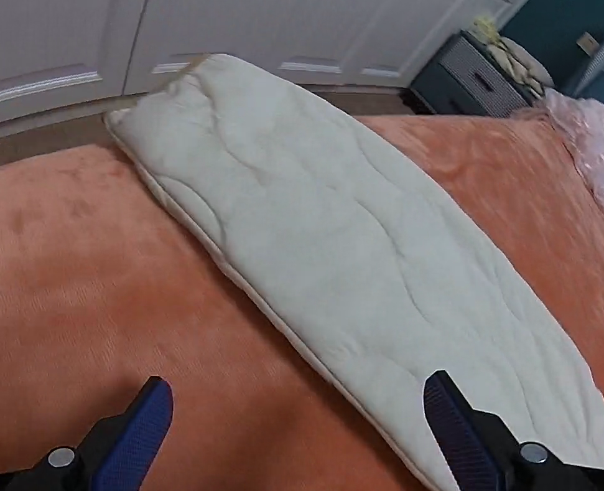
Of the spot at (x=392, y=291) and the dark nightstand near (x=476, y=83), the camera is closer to the spot at (x=392, y=291).
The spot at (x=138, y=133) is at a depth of 15.7 cm.
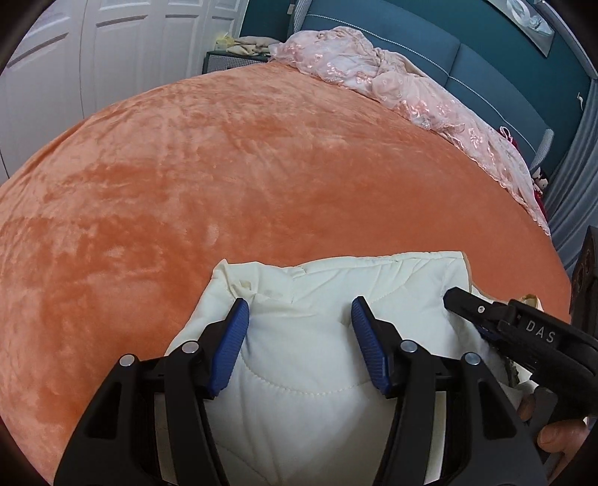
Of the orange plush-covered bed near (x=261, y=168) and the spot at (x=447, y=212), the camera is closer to the orange plush-covered bed near (x=261, y=168).
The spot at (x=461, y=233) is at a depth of 25.2 cm.
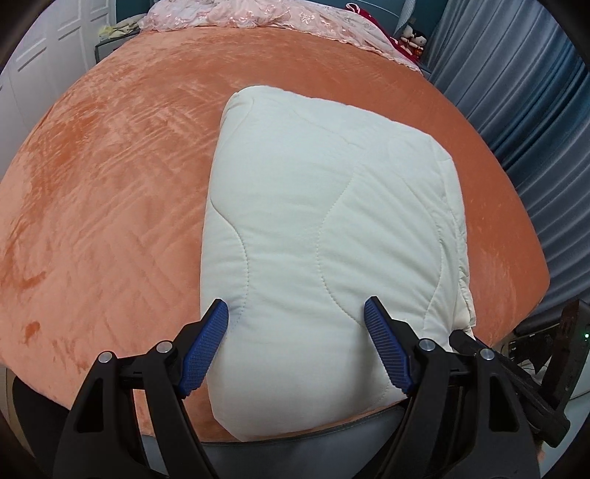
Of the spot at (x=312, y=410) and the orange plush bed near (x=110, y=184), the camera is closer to the spot at (x=312, y=410).
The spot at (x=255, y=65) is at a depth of 46.6 cm.
